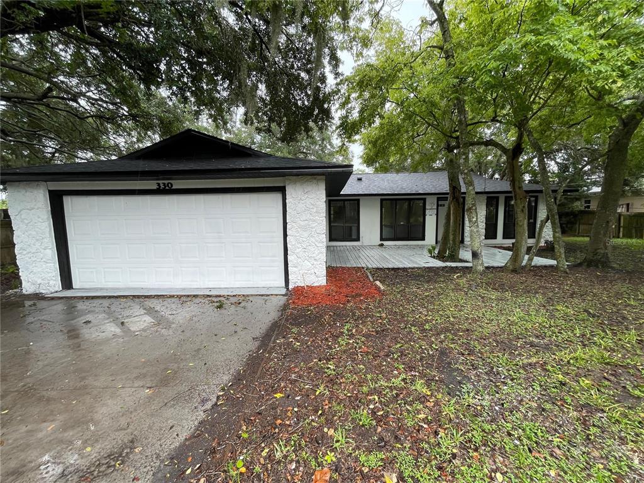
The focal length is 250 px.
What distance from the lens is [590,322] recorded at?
3305mm

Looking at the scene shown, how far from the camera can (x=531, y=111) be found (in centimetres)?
496

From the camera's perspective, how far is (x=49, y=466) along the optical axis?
163 centimetres

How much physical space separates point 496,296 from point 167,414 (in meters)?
4.94

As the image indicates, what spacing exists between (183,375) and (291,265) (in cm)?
286

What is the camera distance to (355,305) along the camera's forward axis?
13.8 feet

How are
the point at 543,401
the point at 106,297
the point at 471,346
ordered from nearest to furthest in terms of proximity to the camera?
1. the point at 543,401
2. the point at 471,346
3. the point at 106,297

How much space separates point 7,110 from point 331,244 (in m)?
11.5

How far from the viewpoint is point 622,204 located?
1883cm

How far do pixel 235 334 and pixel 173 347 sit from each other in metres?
0.74

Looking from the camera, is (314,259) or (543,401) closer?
(543,401)

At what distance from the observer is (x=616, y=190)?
20.7 feet

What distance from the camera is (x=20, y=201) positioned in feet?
16.4

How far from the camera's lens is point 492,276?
18.2ft

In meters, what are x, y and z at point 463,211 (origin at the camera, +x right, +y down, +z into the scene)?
(6.57, -1.38, 11.59)

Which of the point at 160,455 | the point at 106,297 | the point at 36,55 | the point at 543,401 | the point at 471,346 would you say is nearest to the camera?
the point at 160,455

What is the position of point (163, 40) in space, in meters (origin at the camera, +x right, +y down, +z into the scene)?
(-2.84, -3.59, 4.48)

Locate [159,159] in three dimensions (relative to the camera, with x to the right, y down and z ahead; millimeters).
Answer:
(-3631, -1833, 5594)

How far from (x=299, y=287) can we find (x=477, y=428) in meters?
3.78

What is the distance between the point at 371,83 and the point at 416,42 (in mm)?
1576

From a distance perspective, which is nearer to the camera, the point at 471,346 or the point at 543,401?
the point at 543,401

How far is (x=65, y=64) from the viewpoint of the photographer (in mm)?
5957

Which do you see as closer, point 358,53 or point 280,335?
point 280,335
